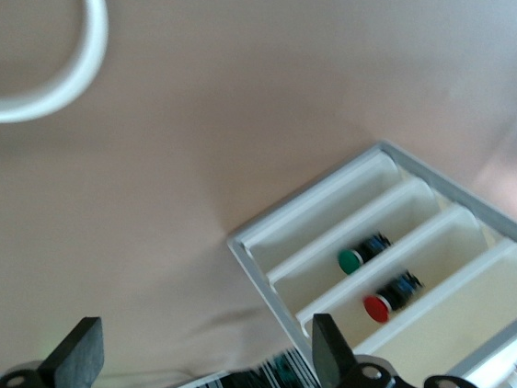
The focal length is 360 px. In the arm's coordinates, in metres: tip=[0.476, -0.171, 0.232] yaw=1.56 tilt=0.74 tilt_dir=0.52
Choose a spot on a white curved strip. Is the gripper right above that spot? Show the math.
White curved strip: at (45, 93)
Going straight down, the gripper lands at: (111, 107)
Gap right in the image: about -0.049 m
Gap up in the image: about 0.025 m
Image right, in the arm's axes = (cos(yaw), sin(yaw)) = (cos(1.56), sin(1.56)) = (0.011, 1.000)
Image up, in the arm's axes = (-sin(yaw), cos(yaw)) = (-1.000, 0.011)
Move = gap right * image right + gap up * image up = -0.049 * (0.011, 1.000) + 0.025 * (-1.000, 0.011) = (-0.026, -0.049) m
New position = tip + move = (0.476, -0.171) + (-0.026, -0.049) = (0.450, -0.220) m
Distance to move = sqrt((-0.026)^2 + (-0.049)^2) = 0.055 m
Lined up (within 0.02 m)? 0.055 >= 0.02, so no
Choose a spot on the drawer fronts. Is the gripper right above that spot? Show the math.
Drawer fronts: at (413, 240)
Going straight down, the gripper lands at: (111, 107)
Gap right in the image: about 0.295 m
Gap up in the image: about -0.180 m
Image right, in the arm's axes = (cos(yaw), sin(yaw)) = (cos(1.56), sin(1.56)) = (0.011, 1.000)
Image up, in the arm's axes = (-sin(yaw), cos(yaw)) = (-1.000, 0.011)
Move = gap right * image right + gap up * image up = 0.295 * (0.011, 1.000) + (-0.180) * (-1.000, 0.011) = (0.183, 0.293) m
New position = tip + move = (0.476, -0.171) + (0.183, 0.293) = (0.659, 0.122) m
Distance to move = sqrt(0.183^2 + 0.293^2) = 0.345 m
Lined up (within 0.02 m)? 0.345 >= 0.02, so no
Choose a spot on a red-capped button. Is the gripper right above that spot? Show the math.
Red-capped button: at (379, 307)
Going straight down, the gripper lands at: (111, 107)
Gap right in the image: about 0.245 m
Gap up in the image: about -0.259 m
Image right, in the arm's axes = (cos(yaw), sin(yaw)) = (cos(1.56), sin(1.56)) = (0.011, 1.000)
Image up, in the arm's axes = (-sin(yaw), cos(yaw)) = (-1.000, 0.011)
Move = gap right * image right + gap up * image up = 0.245 * (0.011, 1.000) + (-0.259) * (-1.000, 0.011) = (0.262, 0.242) m
New position = tip + move = (0.476, -0.171) + (0.262, 0.242) = (0.738, 0.071) m
Distance to move = sqrt(0.262^2 + 0.242^2) = 0.357 m
Lined up (within 0.02 m)? 0.357 >= 0.02, so no
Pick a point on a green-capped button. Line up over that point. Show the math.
Green-capped button: at (353, 260)
Going straight down, the gripper lands at: (111, 107)
Gap right in the image: about 0.250 m
Gap up in the image: about -0.238 m
Image right, in the arm's axes = (cos(yaw), sin(yaw)) = (cos(1.56), sin(1.56)) = (0.011, 1.000)
Image up, in the arm's axes = (-sin(yaw), cos(yaw)) = (-1.000, 0.011)
Move = gap right * image right + gap up * image up = 0.250 * (0.011, 1.000) + (-0.238) * (-1.000, 0.011) = (0.241, 0.247) m
New position = tip + move = (0.476, -0.171) + (0.241, 0.247) = (0.717, 0.076) m
Distance to move = sqrt(0.241^2 + 0.247^2) = 0.345 m
Lined up to begin with (within 0.02 m)? 0.345 >= 0.02, so no
